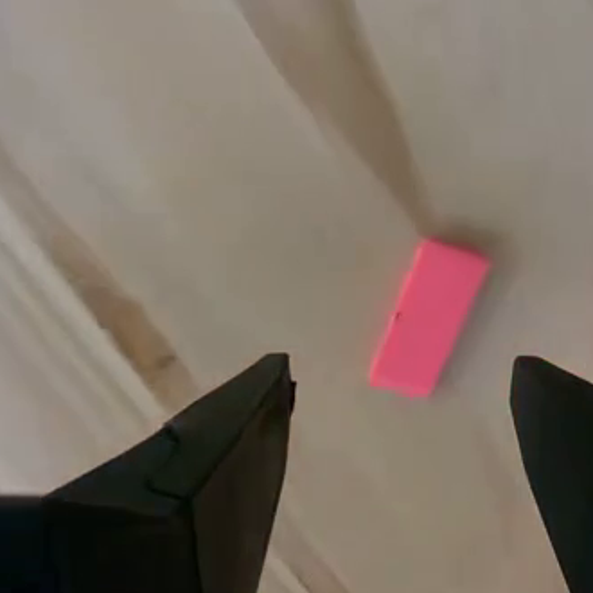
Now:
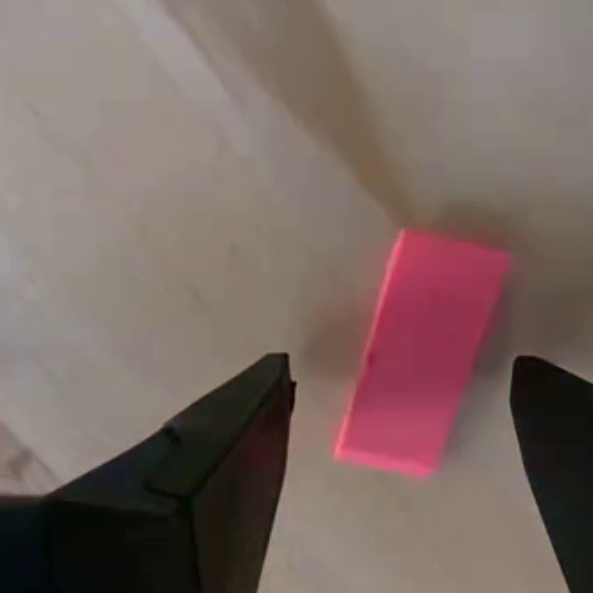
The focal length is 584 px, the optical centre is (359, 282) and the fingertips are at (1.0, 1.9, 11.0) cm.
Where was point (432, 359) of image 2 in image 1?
[436, 320]
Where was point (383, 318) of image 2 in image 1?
[407, 295]
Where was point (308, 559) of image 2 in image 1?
[335, 451]
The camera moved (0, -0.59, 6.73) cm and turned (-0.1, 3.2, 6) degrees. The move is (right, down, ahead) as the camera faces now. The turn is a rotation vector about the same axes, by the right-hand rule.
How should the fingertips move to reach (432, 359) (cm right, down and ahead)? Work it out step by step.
Match in image 1: (436, 320)
Lens distortion: small
With the camera's turn undone = (436, 320) rotated by (0.1, -3.2, -6) degrees = (407, 312)
Parallax in y = 312 - 359 = -47 px
Pixels from centre = 312 - 282 = 30 px
Depth = (focal length * move down - pixels from centre * move ahead) / parallax = (584 * (-0.59) - 30 * 6.73) / (-47) = (-344.56 - 201.9) / (-47) = -546.46 / (-47) = 11.6 cm
Right of the camera = (x - centre x) * depth / focal length = (432 - 359) * 11.6 / 584 = 1.4 cm
Down from the camera = (y - centre y) * depth / focal length = (359 - 282) * 11.6 / 584 = 1.5 cm
From the fingertips = (right, down, depth) - fingertips = (1.4, 1.5, 11.6) - (1.0, 1.9, 11.0) = (0.4, -0.4, 0.6) cm
Between the fingers? maybe
